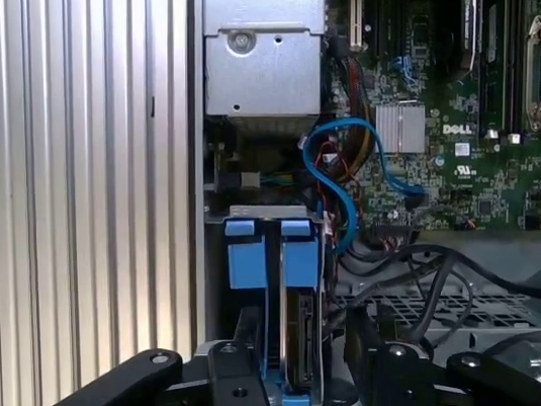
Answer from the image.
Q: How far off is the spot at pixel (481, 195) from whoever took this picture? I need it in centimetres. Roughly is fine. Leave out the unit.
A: 37
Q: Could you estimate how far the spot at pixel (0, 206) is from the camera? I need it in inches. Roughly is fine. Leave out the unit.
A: 15
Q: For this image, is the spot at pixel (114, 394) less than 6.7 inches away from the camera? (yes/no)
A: yes
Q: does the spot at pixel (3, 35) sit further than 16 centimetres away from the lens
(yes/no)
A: yes
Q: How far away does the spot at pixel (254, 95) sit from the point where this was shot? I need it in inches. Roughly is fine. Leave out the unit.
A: 9
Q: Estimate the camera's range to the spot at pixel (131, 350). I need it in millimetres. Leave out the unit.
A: 392
